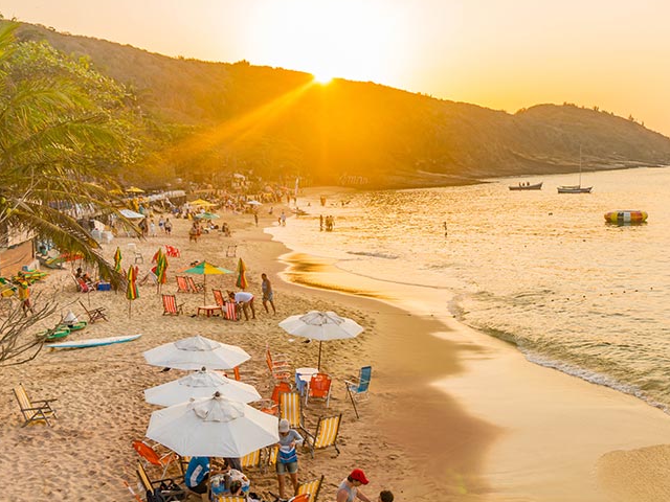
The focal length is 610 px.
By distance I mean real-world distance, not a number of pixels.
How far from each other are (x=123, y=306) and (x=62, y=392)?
759 cm

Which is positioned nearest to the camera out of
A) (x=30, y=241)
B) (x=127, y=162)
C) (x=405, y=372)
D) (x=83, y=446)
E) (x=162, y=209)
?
(x=83, y=446)

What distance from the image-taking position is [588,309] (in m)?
21.7

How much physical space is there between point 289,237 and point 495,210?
36.1 metres

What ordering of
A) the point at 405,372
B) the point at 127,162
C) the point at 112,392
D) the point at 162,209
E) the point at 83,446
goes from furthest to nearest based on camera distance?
1. the point at 162,209
2. the point at 127,162
3. the point at 405,372
4. the point at 112,392
5. the point at 83,446

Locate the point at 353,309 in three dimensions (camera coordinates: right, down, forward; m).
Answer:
(0.67, 2.06, 21.34)

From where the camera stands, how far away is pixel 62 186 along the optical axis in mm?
11832

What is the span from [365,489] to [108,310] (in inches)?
483

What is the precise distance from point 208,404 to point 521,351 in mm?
11455

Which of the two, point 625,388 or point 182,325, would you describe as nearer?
point 625,388

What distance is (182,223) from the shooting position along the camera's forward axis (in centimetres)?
4940

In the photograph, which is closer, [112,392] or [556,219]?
[112,392]

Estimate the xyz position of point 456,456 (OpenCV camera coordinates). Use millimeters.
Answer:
(2174, 3671, 10524)

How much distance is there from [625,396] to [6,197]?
13120mm

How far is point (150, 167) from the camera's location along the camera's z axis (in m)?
58.6

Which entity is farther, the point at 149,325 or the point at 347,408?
the point at 149,325

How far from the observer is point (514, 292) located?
25.4m

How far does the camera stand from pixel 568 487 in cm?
932

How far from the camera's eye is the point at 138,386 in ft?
41.5

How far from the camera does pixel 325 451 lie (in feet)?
34.1

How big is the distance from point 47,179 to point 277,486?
6661mm

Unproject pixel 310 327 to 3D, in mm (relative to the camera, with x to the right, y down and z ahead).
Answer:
(-492, 1612, 12711)

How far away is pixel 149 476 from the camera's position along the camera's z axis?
9167 millimetres
